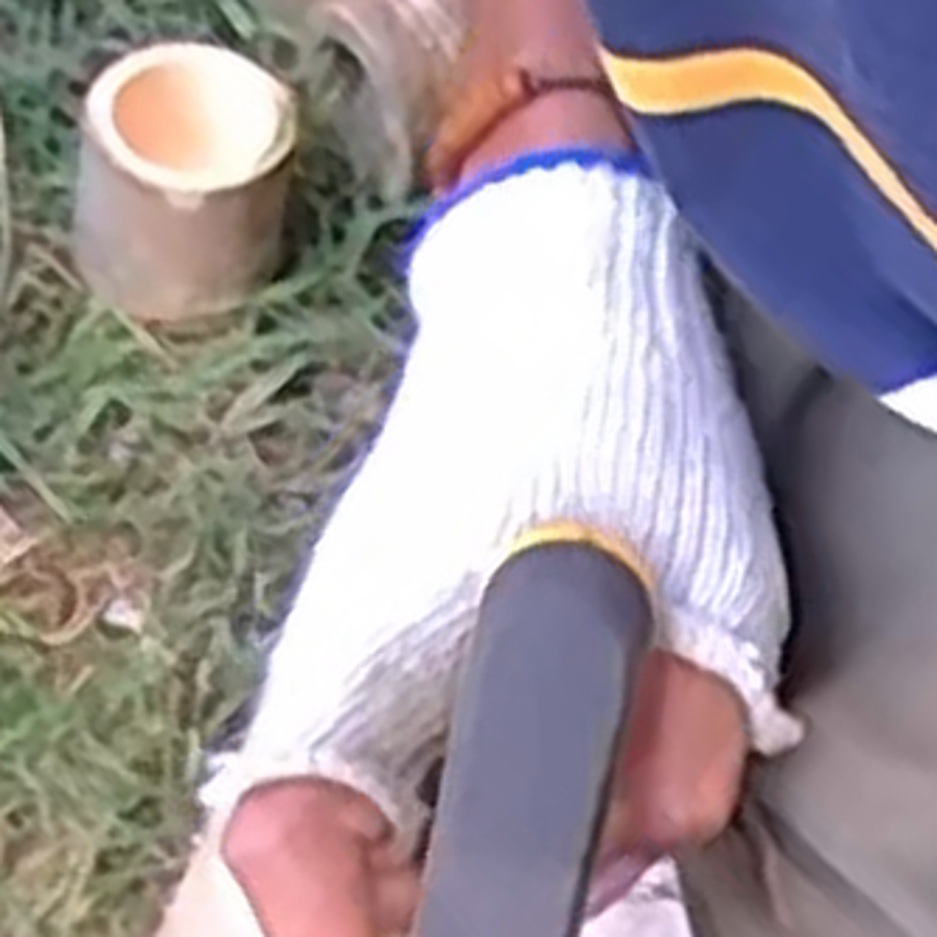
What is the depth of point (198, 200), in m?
0.80
